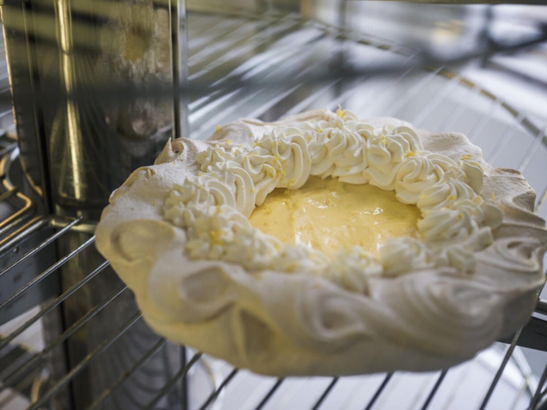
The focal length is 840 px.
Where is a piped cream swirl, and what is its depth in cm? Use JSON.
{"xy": [350, 163], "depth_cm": 48.0}
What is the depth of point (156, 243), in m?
0.406
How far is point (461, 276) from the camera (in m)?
0.390
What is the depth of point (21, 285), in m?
0.511
